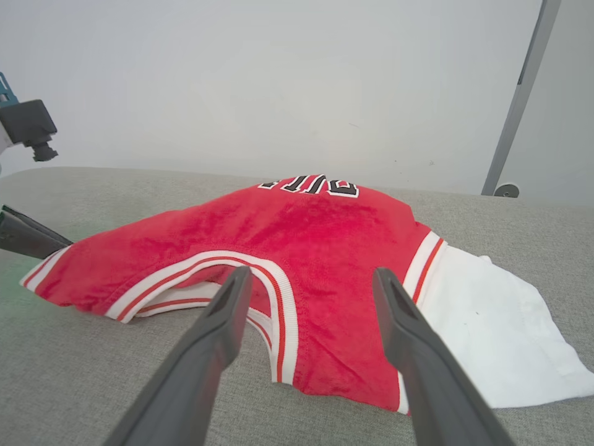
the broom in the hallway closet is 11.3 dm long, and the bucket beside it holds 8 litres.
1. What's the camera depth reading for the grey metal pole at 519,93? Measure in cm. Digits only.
47.2
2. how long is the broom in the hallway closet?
the broom is 11.3 dm long.
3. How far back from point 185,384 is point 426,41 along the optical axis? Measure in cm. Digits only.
38.5
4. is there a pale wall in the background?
yes, there's a pale wall at the back.
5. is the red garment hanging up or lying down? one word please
lying
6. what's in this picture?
a red garment with striped trim and a white cloth lie on a grey textured surface in front of a pale wall, with gripper fingers in the foreground and parts of other equipment at the left edge.
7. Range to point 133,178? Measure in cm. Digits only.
46.4
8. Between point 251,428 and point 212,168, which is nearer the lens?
point 251,428
